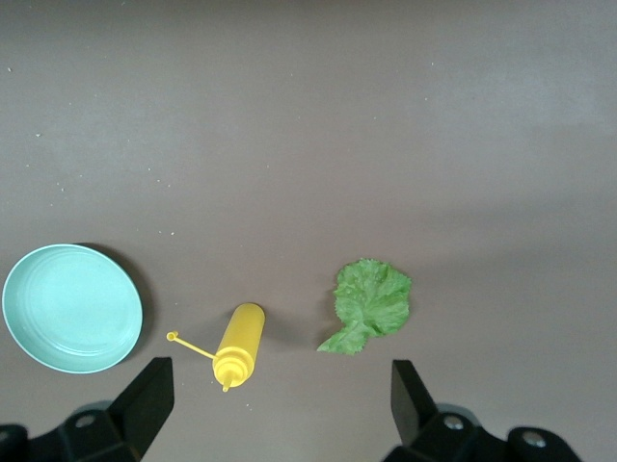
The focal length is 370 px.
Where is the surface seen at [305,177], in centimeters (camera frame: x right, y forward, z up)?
(-0.8, 52.2, 7.7)

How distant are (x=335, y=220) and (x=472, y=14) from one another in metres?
0.325

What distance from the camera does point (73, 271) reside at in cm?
53.9

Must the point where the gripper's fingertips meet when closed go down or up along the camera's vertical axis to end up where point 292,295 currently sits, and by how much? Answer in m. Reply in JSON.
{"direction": "down", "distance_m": 0.035}

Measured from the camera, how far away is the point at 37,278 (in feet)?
1.768

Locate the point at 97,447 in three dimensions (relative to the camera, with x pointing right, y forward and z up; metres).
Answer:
(-0.054, 0.094, -0.055)

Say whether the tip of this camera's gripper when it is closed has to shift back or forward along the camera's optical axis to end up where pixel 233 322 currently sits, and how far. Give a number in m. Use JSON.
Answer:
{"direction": "forward", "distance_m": 0.331}

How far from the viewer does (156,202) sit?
528 millimetres

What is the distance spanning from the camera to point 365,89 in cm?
49.9

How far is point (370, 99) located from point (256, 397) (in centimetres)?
47.8

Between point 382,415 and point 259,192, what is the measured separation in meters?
0.402

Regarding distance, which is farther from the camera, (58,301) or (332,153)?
(58,301)

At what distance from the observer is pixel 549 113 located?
1.658 feet

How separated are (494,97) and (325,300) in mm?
368

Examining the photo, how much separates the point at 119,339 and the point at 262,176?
1.074 ft

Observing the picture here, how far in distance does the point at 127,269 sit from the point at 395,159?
0.419 meters

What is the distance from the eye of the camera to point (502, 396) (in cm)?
58.6

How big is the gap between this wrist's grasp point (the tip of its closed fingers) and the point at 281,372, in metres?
0.445

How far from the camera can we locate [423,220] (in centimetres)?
53.3

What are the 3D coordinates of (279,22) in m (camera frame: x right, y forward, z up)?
(-0.041, 0.483, 0.274)

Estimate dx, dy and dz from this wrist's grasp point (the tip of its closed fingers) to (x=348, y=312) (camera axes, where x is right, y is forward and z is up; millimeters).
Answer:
(66, 382, -57)

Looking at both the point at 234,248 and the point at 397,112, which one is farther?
the point at 234,248

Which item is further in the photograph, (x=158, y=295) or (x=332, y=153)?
(x=158, y=295)

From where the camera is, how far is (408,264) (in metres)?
0.546

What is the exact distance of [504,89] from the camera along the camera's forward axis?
1.639 feet
